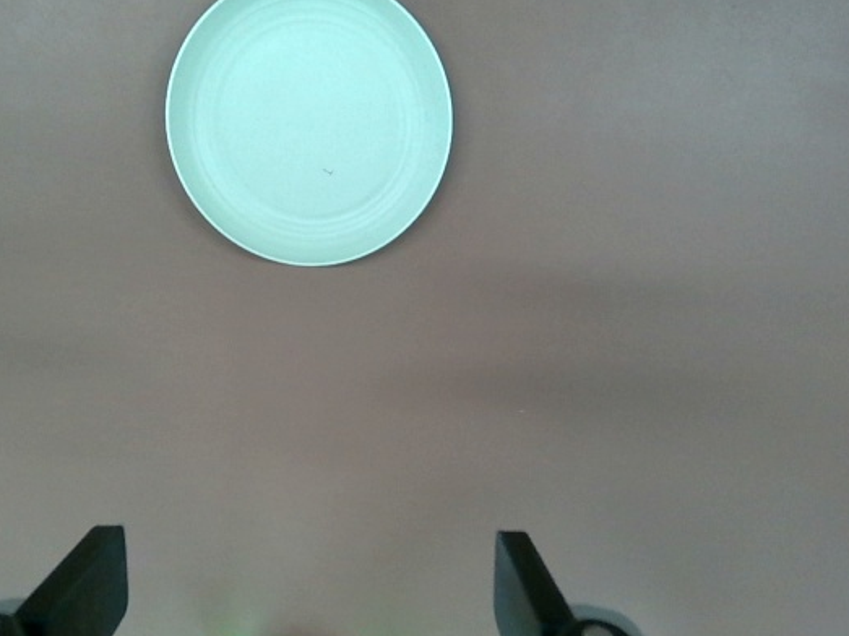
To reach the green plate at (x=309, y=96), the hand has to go left.
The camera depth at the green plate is 508 mm.
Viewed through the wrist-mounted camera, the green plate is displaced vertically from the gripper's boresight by 195 mm up.
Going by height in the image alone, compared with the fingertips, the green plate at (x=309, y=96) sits higher.
